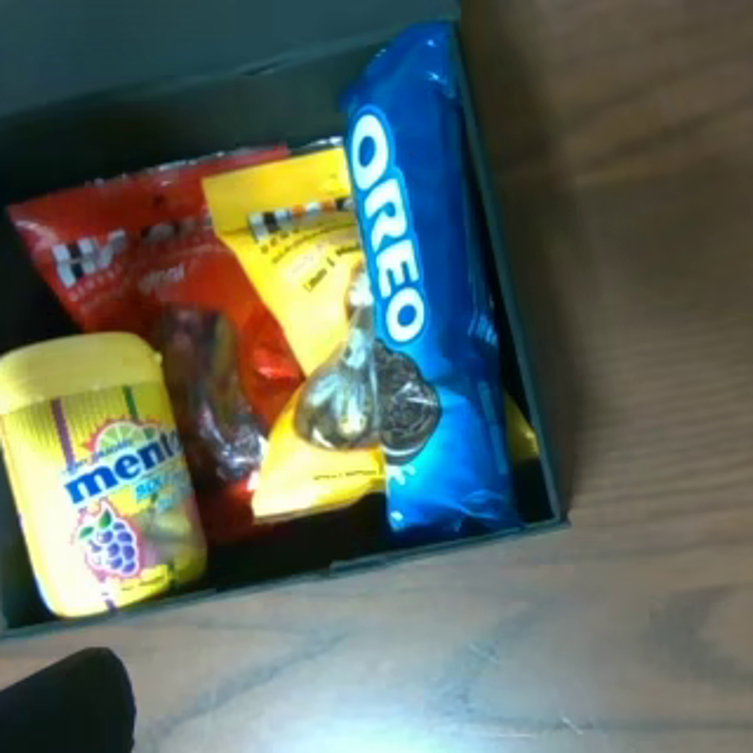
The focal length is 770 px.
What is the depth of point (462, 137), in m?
0.262
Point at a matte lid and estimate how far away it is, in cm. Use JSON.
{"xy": [52, 55], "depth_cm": 28.0}
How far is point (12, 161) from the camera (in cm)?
28.4
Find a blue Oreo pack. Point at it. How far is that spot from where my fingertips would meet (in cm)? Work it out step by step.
Where the fingertips would meet: at (490, 700), depth ≈ 9.5 cm
Blue Oreo pack: at (434, 318), depth ≈ 24.7 cm
Forward = object depth - fingertip depth = 24.7 - 9.5 = 15.2 cm
Right of the fingertips ≈ -1.8 cm
Down from the fingertips ≈ -6.8 cm
Straight-line distance = √(forward² + right² + down²) = √(15.2² + (-1.8)² + (-6.8)²) = 16.7 cm
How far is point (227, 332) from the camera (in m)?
0.296
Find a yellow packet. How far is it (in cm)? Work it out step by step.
Position in the image: (281, 210)
Edge pixels: (274, 163), (329, 509)
Apparent size = √((329 - 274)² + (509 - 163)²) = 350 px
Real size ≈ 13.8 cm
Depth = focal length × real size / apparent size = 770 × 13.8 / 350 = 30.4 cm
